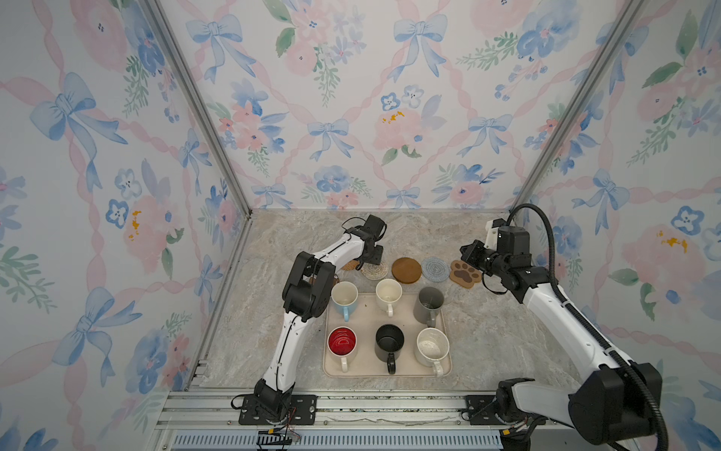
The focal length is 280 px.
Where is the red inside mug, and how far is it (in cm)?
(342, 340), 84.9 cm
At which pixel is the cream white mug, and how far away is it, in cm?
(388, 291), 92.8 cm
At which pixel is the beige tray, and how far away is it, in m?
(364, 364), 0.833 m
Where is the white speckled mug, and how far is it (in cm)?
(432, 345), 85.2 cm
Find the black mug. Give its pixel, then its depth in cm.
(388, 342), 86.0 cm
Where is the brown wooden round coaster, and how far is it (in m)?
(406, 270), 1.042 m
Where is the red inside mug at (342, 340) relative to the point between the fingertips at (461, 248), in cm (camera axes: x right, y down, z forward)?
-35.8, 27.9, 0.9
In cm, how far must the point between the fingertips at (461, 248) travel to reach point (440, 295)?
15.6
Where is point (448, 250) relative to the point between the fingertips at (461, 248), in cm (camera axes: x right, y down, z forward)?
3.7, 1.7, 26.2
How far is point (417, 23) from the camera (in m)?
0.756
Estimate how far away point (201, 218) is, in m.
0.934
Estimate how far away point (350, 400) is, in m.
0.783
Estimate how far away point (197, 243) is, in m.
0.905
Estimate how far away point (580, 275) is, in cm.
89.7
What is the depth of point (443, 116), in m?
0.950
